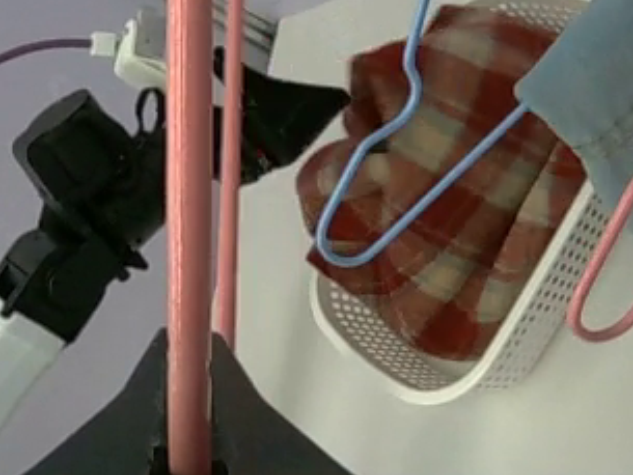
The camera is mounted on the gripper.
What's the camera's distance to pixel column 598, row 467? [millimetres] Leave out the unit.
634
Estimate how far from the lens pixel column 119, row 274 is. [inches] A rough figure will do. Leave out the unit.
23
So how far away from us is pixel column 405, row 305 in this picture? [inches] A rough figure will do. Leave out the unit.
28
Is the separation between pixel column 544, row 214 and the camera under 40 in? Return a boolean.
True
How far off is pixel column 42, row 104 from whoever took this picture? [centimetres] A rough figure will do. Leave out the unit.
97
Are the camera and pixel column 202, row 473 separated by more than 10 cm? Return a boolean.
False
